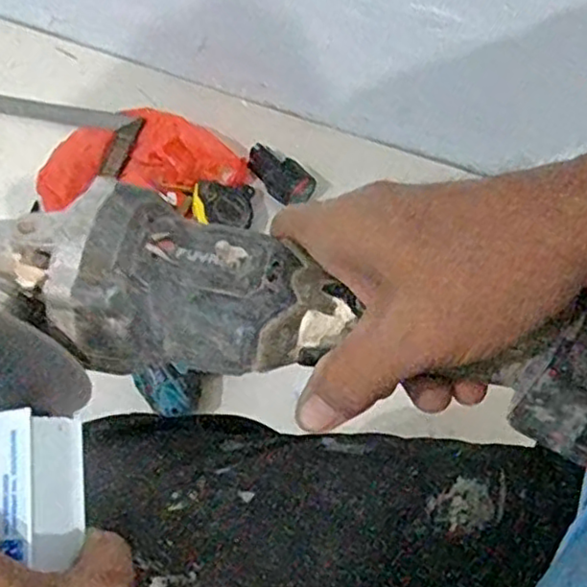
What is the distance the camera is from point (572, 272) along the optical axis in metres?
0.231

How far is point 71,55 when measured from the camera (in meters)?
0.905

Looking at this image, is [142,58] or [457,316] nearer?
[457,316]

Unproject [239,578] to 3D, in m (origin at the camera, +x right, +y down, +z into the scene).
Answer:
(-0.031, 0.161, 0.381)

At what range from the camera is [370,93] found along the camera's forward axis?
0.784 m

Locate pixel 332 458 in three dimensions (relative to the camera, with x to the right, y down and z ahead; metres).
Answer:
(0.022, 0.095, 0.391)

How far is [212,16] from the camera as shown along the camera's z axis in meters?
0.758

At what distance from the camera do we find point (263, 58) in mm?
794

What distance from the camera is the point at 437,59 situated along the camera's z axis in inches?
27.13

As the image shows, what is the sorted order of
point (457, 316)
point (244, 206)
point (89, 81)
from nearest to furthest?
point (457, 316), point (244, 206), point (89, 81)

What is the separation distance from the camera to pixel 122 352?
0.272 meters

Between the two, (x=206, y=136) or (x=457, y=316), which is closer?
(x=457, y=316)

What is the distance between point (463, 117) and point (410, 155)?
0.106 meters

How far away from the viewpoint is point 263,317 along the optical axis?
0.269 metres

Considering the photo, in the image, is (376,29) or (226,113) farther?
(226,113)

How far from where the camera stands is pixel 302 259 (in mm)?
285

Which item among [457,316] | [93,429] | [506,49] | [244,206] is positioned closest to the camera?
[457,316]

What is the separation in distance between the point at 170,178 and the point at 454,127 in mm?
343

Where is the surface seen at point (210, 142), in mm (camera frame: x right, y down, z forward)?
(-103, -187, 839)

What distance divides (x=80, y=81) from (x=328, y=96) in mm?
334

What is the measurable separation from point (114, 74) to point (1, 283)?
2.275 ft

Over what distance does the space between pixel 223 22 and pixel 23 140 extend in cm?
32.3

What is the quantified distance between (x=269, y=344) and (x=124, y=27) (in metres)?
0.703
